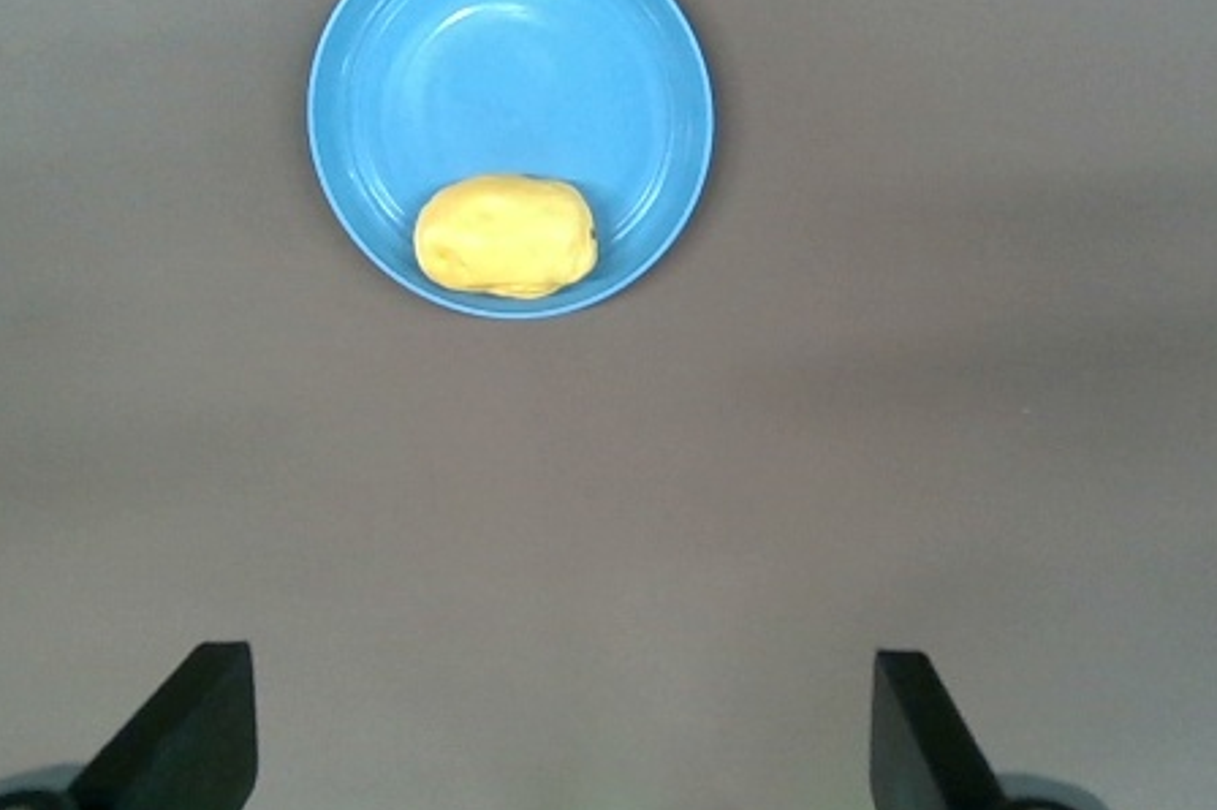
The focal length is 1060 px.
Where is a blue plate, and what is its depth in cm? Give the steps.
Pixel: (506, 44)
Opposite edges: (311, 115), (713, 115)
Apparent size = 713 - 311 = 402 px
Real size: about 19.8 cm
Depth = focal length * real size / apparent size = 1060 * 19.8 / 402 = 52.2 cm
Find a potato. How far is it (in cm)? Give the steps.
Pixel: (501, 235)
Opposite edges: (414, 236), (593, 236)
Apparent size = 593 - 414 = 179 px
Real size: about 8.7 cm
Depth = focal length * real size / apparent size = 1060 * 8.7 / 179 = 51.5 cm
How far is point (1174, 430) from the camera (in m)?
0.581
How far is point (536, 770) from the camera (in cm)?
63.0
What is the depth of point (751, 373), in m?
0.573
